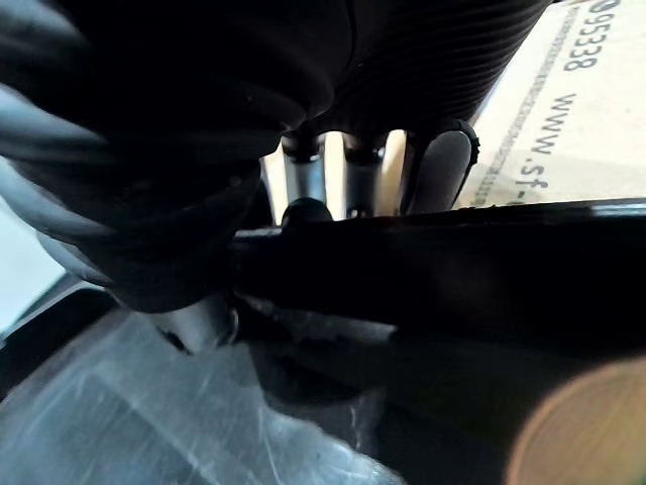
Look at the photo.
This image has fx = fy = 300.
### Pixel (127, 254) — depth?
(a) 11.8 cm (b) 7.3 cm (c) 4.5 cm (d) 2.8 cm
b

### Using depth, how far is pixel (335, 80) from pixel (127, 254)?
(a) 6.3 cm (b) 13.2 cm (c) 9.1 cm (d) 19.1 cm
a

### distance camera pixel (224, 159)
(a) 3.2 cm (b) 6.7 cm (c) 1.5 cm
b

### Estimate how far pixel (604, 365) lies from pixel (392, 371) in the physical scene.
(a) 6.2 cm (b) 13.0 cm
a

### Given pixel (290, 104) and pixel (392, 371), return the one closer to the camera.
(a) pixel (290, 104) (b) pixel (392, 371)
a

### Distance between pixel (290, 104) and pixel (224, 159) please
1.9 cm

### Which is nearer in depth, pixel (335, 80) or pixel (604, 365)?
(a) pixel (604, 365) (b) pixel (335, 80)
b

### camera to pixel (380, 407) distance pls
(a) 24.5 cm (b) 11.4 cm (c) 2.5 cm (d) 5.3 cm
b

